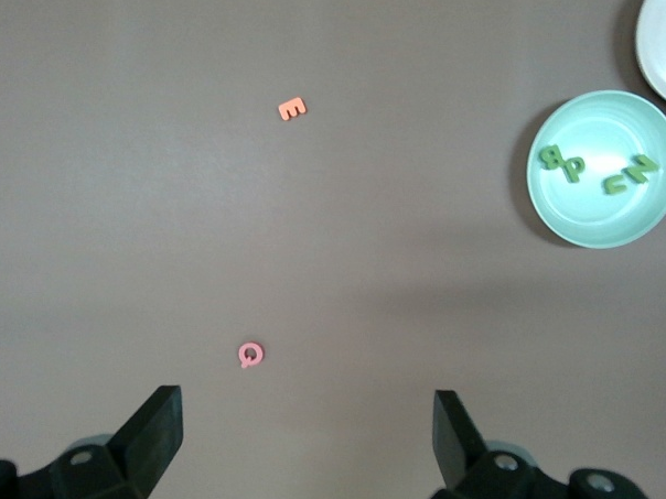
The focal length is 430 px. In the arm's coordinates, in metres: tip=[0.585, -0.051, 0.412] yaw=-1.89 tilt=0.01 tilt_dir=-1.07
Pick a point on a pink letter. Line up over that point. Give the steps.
Pink letter: at (250, 356)
Where the gripper would land: (326, 270)
Offset right in the picture: about -0.107 m
Offset up in the picture: about -0.116 m
Picture right, in the arm's axes = (cos(yaw), sin(yaw)) = (cos(-1.89), sin(-1.89)) = (-0.314, -0.949)
Picture up, in the arm's axes = (-sin(yaw), cos(yaw)) = (0.949, -0.314)
Move = offset right * picture right + offset up * picture up = -0.107 * (-0.314, -0.949) + (-0.116) * (0.949, -0.314) = (-0.076, 0.138) m
New position = tip + move = (0.585, -0.051) + (-0.076, 0.138) = (0.509, 0.087) m
Distance to move = sqrt((-0.076)^2 + 0.138^2) = 0.158 m
Lined up before moving (within 0.02 m)? 0.158 >= 0.02, so no
